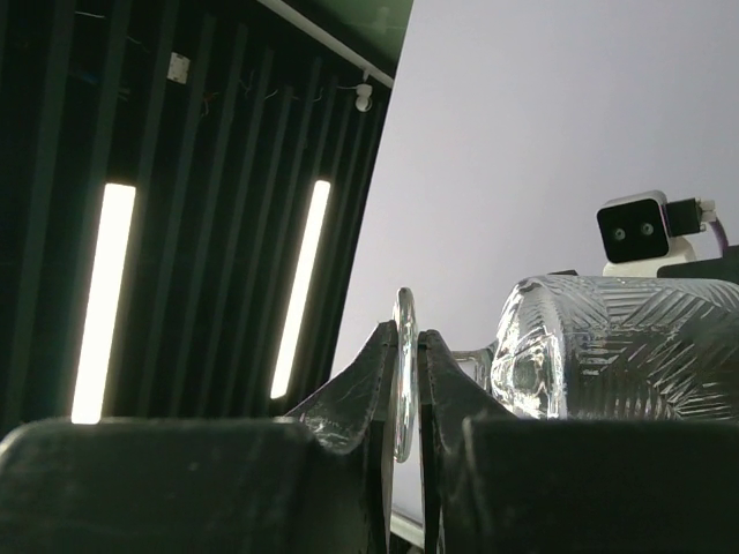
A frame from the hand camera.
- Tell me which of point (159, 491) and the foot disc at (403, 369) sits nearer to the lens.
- point (159, 491)
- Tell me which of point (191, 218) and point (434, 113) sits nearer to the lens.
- point (434, 113)
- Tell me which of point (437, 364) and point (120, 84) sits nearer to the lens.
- point (437, 364)
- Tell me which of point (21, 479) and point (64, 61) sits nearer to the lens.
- point (21, 479)
